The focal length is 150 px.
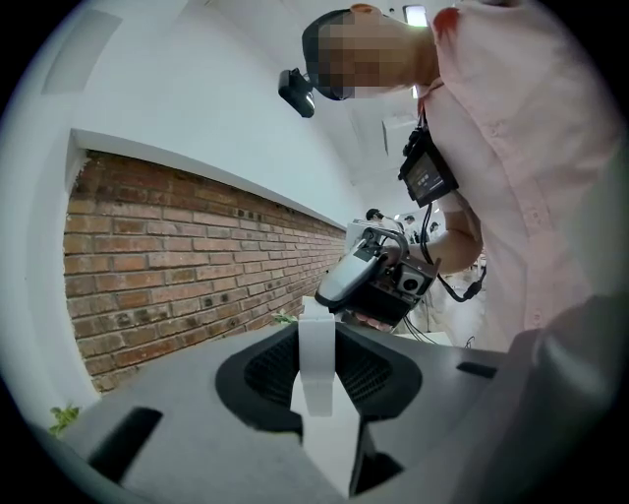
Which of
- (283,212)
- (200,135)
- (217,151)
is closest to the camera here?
(200,135)

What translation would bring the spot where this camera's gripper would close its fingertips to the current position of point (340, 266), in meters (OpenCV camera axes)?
(0.021, -0.037, 0.045)

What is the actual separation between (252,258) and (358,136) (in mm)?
2782

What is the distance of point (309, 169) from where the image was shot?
1.244m

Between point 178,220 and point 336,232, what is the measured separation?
193.2cm

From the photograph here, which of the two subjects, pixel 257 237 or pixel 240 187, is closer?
pixel 240 187

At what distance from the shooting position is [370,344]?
0.232ft

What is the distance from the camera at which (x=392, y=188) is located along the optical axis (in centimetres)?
334.1

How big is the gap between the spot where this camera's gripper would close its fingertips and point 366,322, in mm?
89

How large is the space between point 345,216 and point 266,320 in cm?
179.7

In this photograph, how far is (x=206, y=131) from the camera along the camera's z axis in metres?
0.407

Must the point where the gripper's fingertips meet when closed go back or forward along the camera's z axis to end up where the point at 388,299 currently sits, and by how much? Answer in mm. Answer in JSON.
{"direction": "forward", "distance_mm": 70}

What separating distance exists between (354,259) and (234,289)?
64.0 cm

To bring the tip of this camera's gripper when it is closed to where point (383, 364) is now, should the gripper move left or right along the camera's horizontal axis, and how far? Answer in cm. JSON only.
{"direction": "right", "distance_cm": 2.5}

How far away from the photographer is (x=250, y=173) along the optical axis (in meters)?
0.622

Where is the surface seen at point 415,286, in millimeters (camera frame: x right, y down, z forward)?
(132, 47, 168)

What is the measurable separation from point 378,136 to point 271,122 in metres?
2.347

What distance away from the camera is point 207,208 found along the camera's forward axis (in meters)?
0.558

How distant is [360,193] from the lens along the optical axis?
3799mm

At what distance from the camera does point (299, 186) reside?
1040 millimetres

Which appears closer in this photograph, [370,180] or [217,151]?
[217,151]

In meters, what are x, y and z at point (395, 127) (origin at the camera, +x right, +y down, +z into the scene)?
(1.272, -1.918, 1.726)

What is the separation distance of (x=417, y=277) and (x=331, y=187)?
1.824 metres

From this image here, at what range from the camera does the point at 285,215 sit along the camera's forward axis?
1082 mm

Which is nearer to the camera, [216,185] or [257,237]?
[216,185]

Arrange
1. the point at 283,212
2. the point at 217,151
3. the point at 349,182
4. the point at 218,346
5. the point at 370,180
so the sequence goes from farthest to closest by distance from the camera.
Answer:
1. the point at 370,180
2. the point at 349,182
3. the point at 283,212
4. the point at 217,151
5. the point at 218,346

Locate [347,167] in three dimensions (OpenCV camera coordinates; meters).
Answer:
(0.788, -1.938, 3.142)
